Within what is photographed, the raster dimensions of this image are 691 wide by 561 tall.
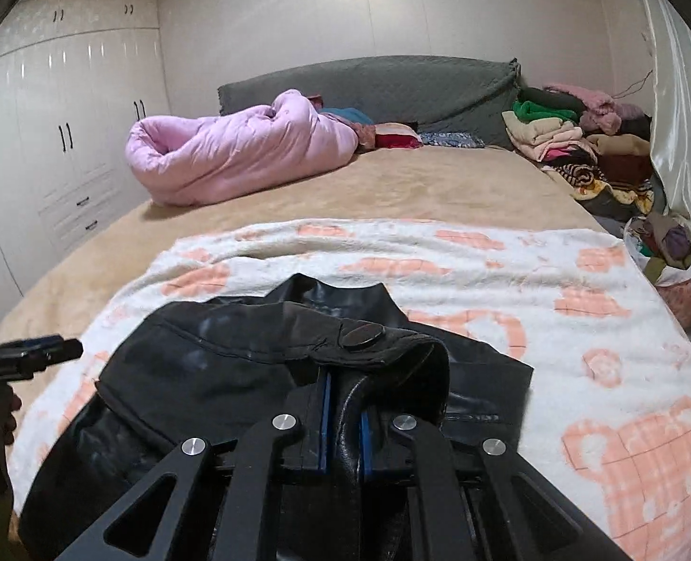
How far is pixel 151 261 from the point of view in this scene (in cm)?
59.7

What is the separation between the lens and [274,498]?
0.048 m

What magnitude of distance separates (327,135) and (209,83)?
174.5 cm

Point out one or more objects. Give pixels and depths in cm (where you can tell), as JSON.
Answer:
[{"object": "grey headboard", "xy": [393, 86], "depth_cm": 153.5}, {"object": "round snap button", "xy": [363, 335]}, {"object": "jacket", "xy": [213, 361]}, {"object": "white wardrobe", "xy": [61, 124]}]

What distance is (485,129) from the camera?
58.53 inches

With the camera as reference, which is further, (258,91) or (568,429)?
(258,91)

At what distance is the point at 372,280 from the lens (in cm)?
41.8

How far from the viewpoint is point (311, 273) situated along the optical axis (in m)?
0.449

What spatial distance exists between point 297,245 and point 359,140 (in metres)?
0.994

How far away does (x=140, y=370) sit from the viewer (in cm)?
24.3

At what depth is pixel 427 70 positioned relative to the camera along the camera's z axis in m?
1.438

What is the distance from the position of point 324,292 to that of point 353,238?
15.8 cm

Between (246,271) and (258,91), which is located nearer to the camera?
(246,271)

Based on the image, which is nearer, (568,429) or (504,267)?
(568,429)

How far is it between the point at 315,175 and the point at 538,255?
840mm

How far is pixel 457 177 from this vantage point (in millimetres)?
892

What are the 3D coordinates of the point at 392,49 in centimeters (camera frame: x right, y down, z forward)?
(32.1, -159.1, 152.2)

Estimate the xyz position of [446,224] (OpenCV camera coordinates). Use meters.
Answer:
(0.206, -0.116, 0.569)
